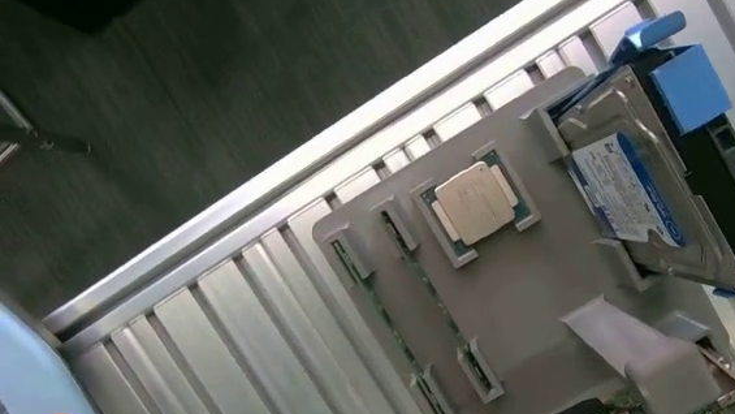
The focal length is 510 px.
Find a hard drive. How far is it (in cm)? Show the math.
Location: (669, 189)
Edge pixels: (608, 76), (730, 290)
Apparent size = √((730 - 608)² + (290 - 76)²) = 246 px
Physical size ≈ 10.1 cm
Depth = focal length × physical size / apparent size = 510 × 10.1 / 246 = 20.9 cm
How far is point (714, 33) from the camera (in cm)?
32.8
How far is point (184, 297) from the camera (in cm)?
36.8
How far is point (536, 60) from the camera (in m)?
0.337
